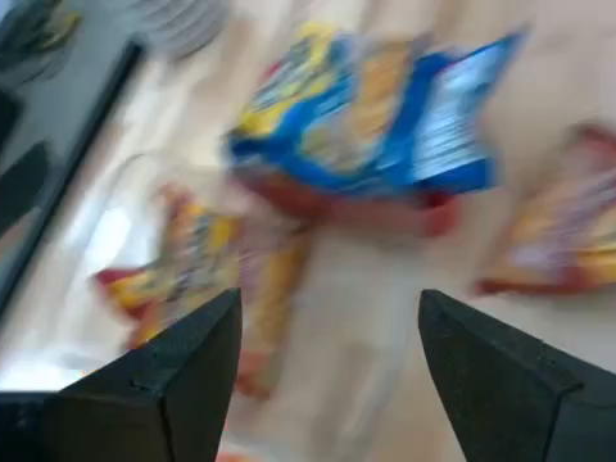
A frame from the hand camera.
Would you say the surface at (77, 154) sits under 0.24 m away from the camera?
no
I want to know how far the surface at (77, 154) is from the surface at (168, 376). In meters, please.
about 0.556 m
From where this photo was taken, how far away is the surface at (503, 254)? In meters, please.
about 0.279 m
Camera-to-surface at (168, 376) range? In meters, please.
about 0.062 m
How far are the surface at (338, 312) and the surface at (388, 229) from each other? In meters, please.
about 0.078 m
